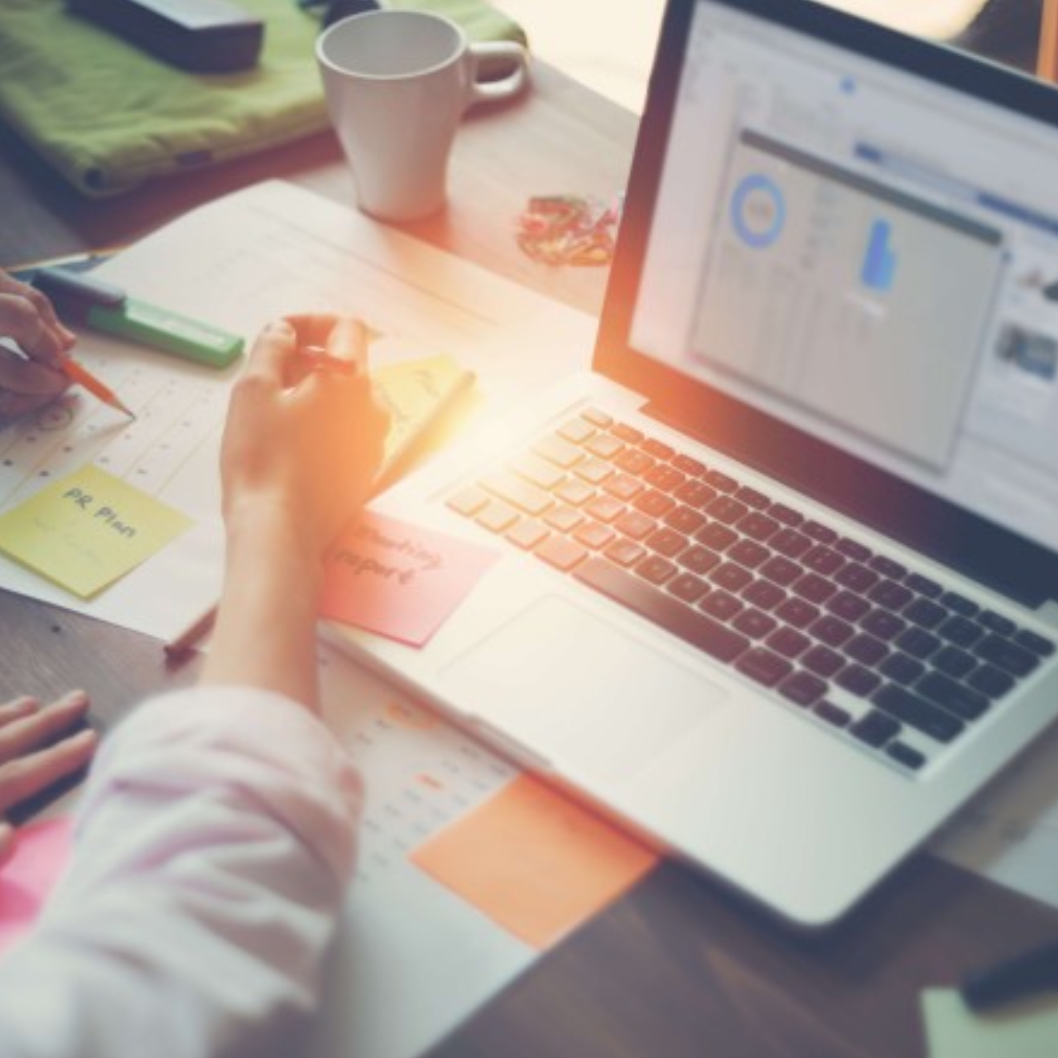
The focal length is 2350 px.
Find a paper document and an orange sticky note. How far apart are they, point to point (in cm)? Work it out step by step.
Paper document: at (174, 400), depth ≈ 117.0 cm
Orange sticky note: at (535, 862), depth ≈ 94.3 cm
Offset in the image plane ≈ 26.3 cm
Depth offset = 117.0 - 94.3 = 22.7 cm
Distance = sqrt(offset in the image plane^2 + depth offset^2) = sqrt(26.3^2 + 22.7^2) = 34.7 cm
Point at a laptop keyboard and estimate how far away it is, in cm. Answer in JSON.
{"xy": [756, 587], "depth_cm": 102.0}
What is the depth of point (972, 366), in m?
0.996
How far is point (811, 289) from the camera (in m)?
1.036
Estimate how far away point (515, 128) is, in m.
1.391
